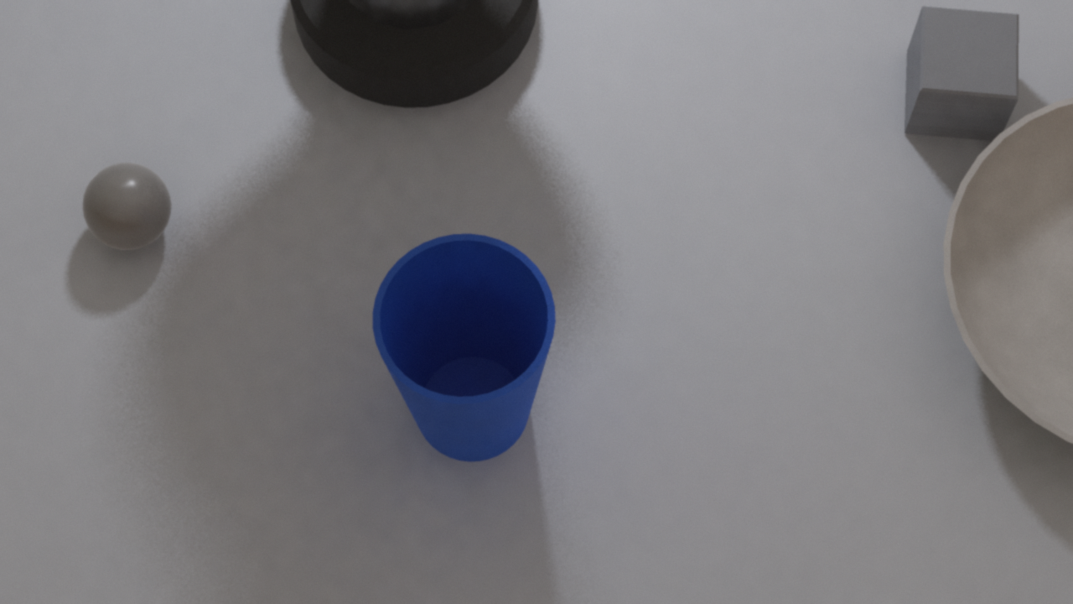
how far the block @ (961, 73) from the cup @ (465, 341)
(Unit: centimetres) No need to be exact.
26 cm
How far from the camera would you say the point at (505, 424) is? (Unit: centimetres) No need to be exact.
84 cm
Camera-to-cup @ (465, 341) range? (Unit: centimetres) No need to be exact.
90 cm
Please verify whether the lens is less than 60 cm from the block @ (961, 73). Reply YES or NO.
NO
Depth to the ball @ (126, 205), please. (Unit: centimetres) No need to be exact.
90 cm
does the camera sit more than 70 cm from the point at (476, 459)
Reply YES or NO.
YES
